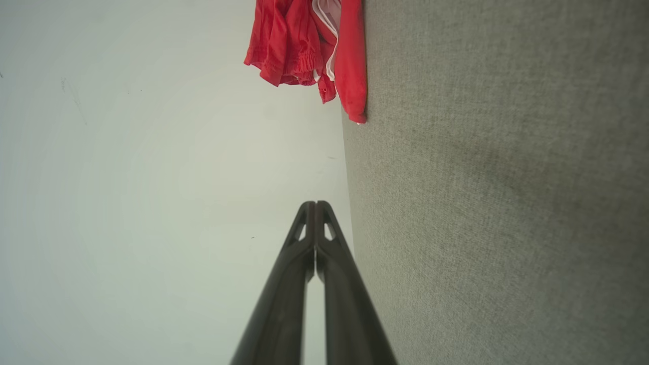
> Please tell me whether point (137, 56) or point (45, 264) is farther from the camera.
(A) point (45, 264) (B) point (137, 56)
A
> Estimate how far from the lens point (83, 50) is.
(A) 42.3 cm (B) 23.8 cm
A
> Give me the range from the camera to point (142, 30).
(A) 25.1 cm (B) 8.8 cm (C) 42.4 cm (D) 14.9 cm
C
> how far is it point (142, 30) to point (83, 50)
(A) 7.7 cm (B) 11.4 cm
B
